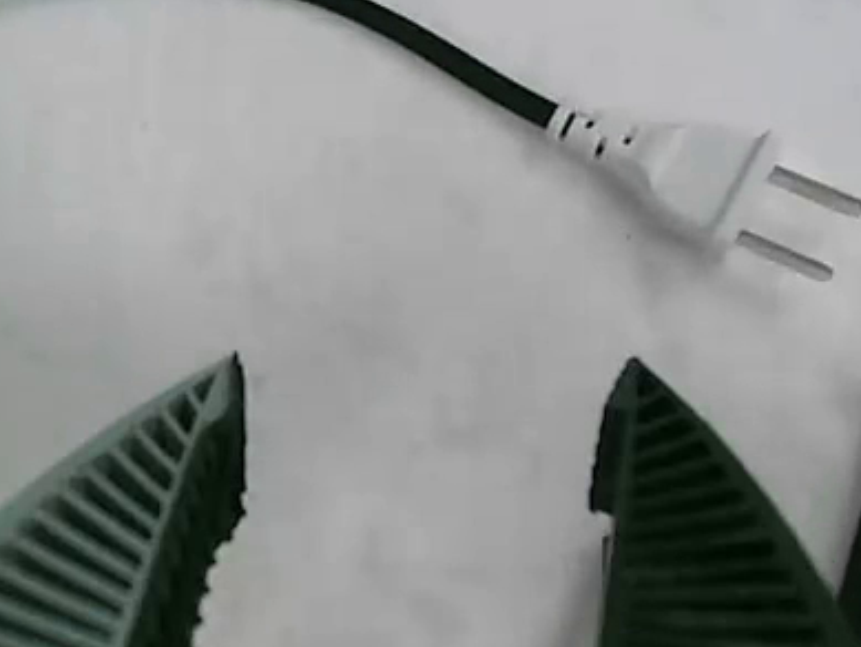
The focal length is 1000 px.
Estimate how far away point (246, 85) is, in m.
0.209
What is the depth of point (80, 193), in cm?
20.8
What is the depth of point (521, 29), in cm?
20.1
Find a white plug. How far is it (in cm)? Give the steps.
Pixel: (702, 173)
Opposite edges: (685, 234), (719, 126)
Apparent size = √((719 - 685)² + (234 - 126)²) = 113 px
Real size ≈ 2.0 cm
Distance = focal length · real size / apparent size = 1000 · 2.0 / 113 = 17.7 cm
